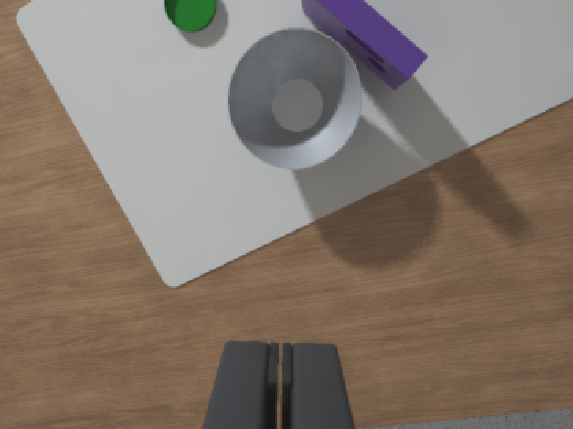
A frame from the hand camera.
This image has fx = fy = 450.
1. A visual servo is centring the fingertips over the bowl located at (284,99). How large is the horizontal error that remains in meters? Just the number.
0.102
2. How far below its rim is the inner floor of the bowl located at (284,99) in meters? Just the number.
0.059
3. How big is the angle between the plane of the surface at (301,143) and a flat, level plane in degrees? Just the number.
55
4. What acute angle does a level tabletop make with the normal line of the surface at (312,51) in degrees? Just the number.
31
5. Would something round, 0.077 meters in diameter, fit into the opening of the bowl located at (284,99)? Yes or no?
yes
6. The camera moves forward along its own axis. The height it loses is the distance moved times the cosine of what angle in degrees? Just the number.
10
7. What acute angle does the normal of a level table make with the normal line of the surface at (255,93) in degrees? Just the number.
56
